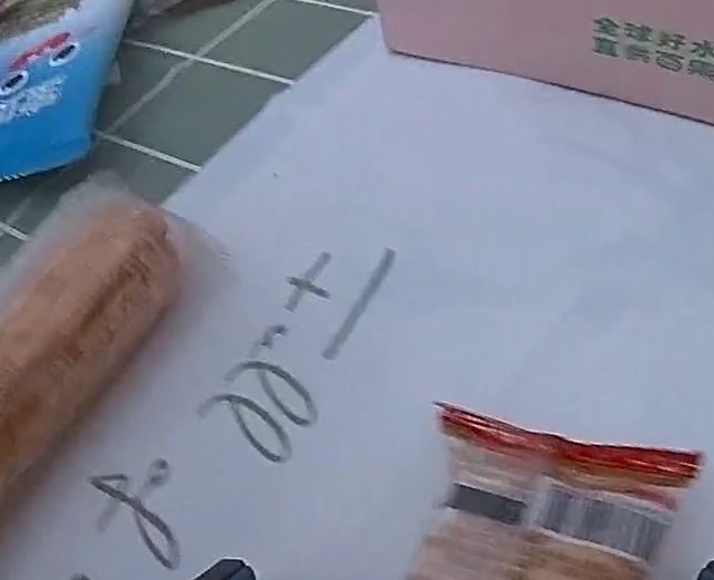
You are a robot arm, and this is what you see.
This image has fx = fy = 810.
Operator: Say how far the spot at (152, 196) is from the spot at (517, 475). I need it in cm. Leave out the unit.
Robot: 16.6
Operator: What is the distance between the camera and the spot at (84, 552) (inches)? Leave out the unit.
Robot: 7.2
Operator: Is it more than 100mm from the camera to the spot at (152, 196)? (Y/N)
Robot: Y
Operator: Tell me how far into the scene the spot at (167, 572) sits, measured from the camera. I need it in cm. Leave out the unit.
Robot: 17.6
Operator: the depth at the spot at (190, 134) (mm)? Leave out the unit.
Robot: 277
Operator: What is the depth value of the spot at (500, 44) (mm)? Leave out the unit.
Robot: 260
